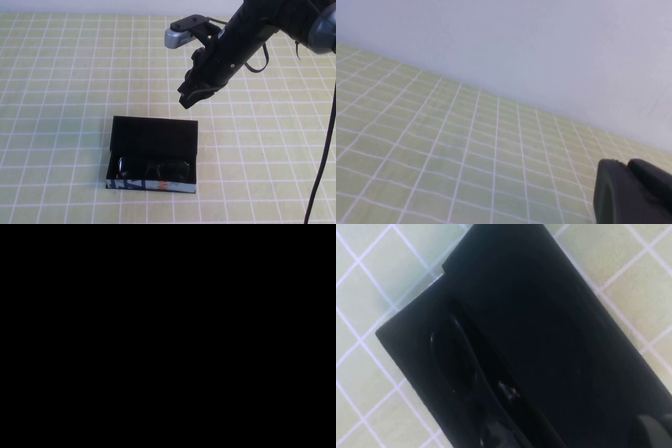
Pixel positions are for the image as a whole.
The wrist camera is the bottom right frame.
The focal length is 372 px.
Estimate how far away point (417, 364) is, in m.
0.247
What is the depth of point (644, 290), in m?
0.239
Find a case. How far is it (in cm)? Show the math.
Position in the image: (573, 345)
Edge pixels: (445, 433), (606, 311)
Size in the image = √((606 − 445)² + (433 − 311)²) = 202 px
Physical size ≈ 12.4 cm
Depth = focal length × physical size ÷ size in the image = 372 × 12.4 ÷ 202 = 22.8 cm
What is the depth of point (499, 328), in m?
0.229
